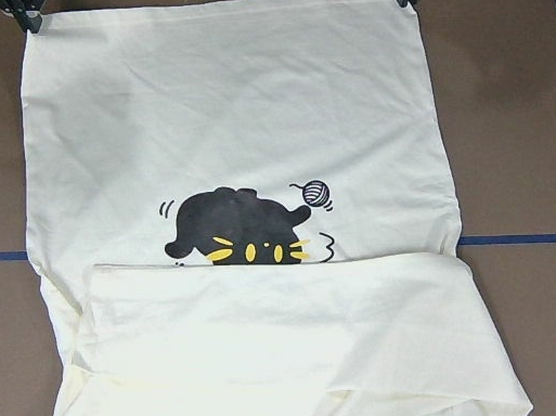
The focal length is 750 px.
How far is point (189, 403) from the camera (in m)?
0.756
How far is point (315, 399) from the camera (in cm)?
76.5
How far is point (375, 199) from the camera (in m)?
0.859
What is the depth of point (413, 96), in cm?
92.2
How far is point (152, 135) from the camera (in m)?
0.882
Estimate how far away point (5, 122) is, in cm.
88.1
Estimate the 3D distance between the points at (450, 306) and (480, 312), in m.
0.033
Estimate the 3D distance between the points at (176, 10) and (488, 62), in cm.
40.4
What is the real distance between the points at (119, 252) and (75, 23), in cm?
29.2
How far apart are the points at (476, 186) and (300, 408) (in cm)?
32.4
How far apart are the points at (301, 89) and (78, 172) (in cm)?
28.1
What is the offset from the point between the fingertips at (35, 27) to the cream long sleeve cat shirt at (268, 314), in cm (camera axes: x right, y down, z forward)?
27.2, 31.7, -6.5
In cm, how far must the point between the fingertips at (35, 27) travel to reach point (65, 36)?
4.1
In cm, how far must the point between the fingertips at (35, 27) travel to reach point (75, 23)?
5.6
